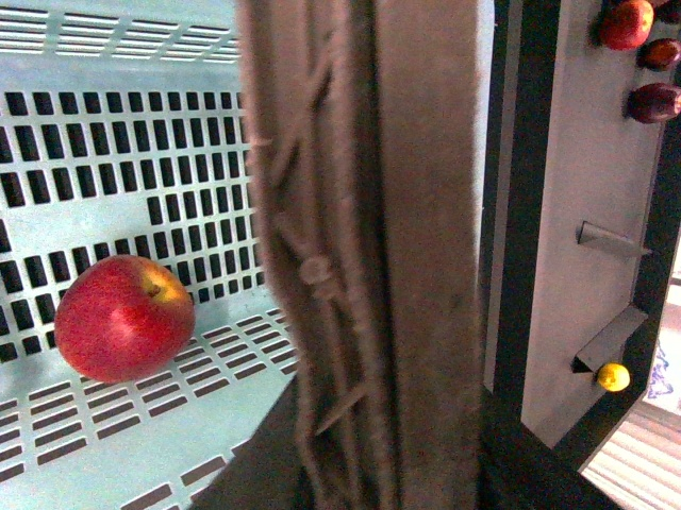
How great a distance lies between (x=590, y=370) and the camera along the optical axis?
0.954 metres

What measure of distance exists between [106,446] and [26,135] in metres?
0.193

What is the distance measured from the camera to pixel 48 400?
10.88 inches

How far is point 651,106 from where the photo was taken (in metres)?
0.813

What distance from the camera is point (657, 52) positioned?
0.820 m

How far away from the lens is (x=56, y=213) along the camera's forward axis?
0.276m

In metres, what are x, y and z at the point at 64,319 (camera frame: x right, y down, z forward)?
(-0.167, 0.036, 0.255)

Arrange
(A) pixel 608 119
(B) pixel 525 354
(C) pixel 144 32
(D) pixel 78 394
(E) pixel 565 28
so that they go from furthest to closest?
(A) pixel 608 119, (B) pixel 525 354, (E) pixel 565 28, (D) pixel 78 394, (C) pixel 144 32

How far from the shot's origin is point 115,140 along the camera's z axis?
11.35 inches

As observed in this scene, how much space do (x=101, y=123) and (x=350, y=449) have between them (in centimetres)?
29.2

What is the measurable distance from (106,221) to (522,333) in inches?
22.29

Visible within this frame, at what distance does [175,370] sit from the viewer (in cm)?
30.3

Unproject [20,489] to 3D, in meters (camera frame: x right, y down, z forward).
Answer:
(-0.163, 0.118, 0.216)

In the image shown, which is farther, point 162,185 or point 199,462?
point 162,185

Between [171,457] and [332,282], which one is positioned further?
[171,457]

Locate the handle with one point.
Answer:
[614, 239]

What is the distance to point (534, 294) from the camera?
61.0cm

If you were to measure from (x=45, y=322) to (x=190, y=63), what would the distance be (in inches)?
8.10
